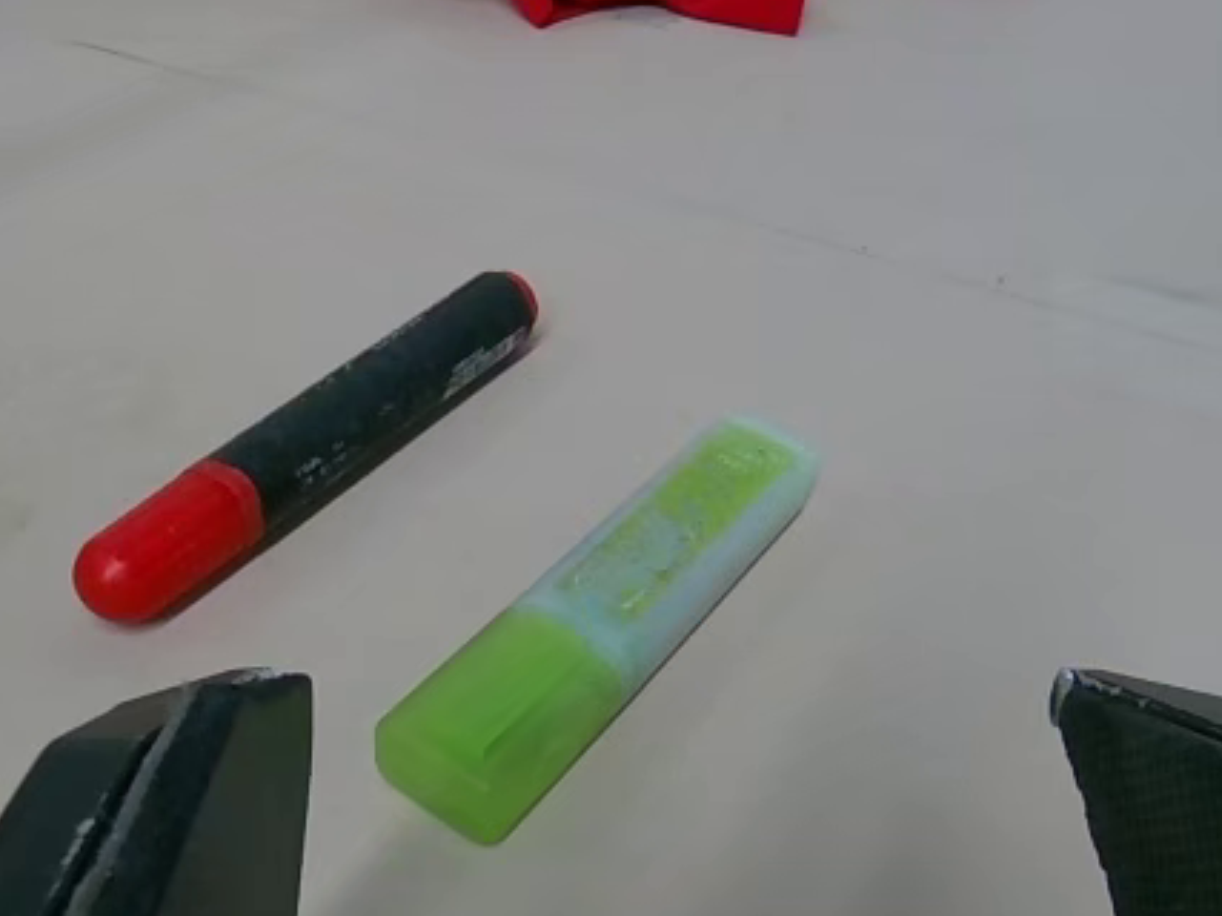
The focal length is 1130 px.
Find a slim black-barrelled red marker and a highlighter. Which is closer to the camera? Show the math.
Slim black-barrelled red marker: at (236, 502), depth ≈ 19.0 cm
Highlighter: at (476, 745), depth ≈ 16.3 cm
Compare the depths: 16.3 < 19.0
Closer: highlighter
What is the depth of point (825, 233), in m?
0.31
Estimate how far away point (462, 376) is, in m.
0.23
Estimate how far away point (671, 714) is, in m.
0.18
